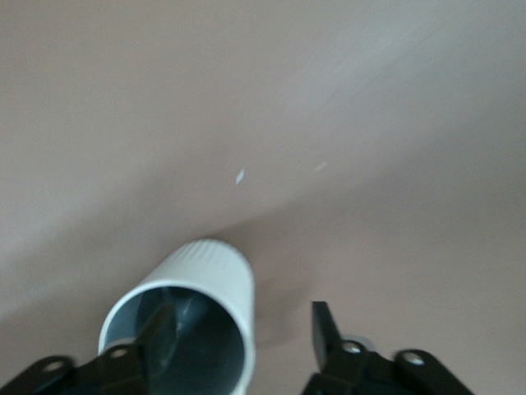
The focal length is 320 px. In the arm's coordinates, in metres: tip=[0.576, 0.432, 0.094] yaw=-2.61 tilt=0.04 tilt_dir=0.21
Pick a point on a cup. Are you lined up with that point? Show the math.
Cup: pixel (215, 276)
Going straight down, the gripper lands at: (244, 312)
Error right in the picture: about -0.019 m
Error up in the picture: about 0.010 m
Picture right, in the arm's axes = (cos(yaw), sin(yaw)) = (cos(-2.61), sin(-2.61)) = (-0.862, -0.507)
Picture up, in the arm's axes = (-sin(yaw), cos(yaw)) = (0.507, -0.862)
Move = error right * picture right + error up * picture up = -0.019 * (-0.862, -0.507) + 0.010 * (0.507, -0.862) = (0.021, 0.001) m
Target = tip + move = (0.576, 0.432) + (0.021, 0.001) = (0.597, 0.433) m
Length of the move = sqrt(0.021^2 + 0.001^2) = 0.021 m
Lined up (within 0.02 m)? 0.021 >= 0.02, so no
